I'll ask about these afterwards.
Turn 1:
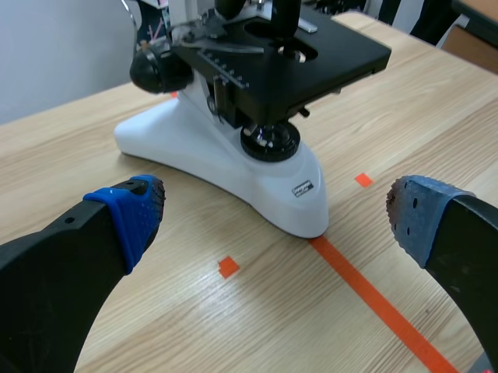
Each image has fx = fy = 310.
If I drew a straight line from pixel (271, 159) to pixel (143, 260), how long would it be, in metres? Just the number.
0.173
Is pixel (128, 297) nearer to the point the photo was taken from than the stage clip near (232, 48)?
no
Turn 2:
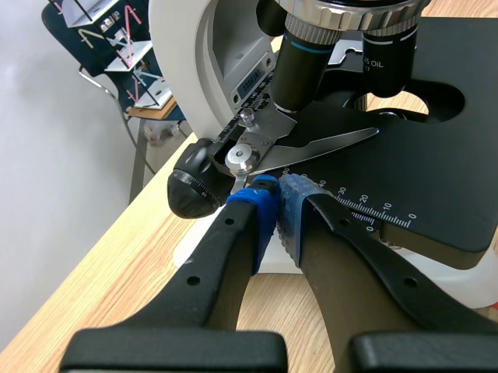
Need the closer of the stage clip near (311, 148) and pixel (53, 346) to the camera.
stage clip near (311, 148)
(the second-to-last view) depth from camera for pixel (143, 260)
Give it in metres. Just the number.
0.325
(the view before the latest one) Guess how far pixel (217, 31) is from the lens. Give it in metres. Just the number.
0.252
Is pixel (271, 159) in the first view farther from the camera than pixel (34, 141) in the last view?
no
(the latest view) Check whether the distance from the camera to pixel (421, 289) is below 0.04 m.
no
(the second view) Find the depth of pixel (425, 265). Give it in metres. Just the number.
0.222
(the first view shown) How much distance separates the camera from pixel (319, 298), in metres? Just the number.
0.305
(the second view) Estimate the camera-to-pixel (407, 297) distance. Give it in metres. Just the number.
0.063
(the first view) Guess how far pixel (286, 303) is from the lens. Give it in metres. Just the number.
0.301
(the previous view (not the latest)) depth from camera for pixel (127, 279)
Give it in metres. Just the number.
0.312
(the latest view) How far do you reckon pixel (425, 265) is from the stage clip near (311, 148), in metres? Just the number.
0.143
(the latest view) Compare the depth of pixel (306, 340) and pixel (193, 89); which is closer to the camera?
pixel (193, 89)
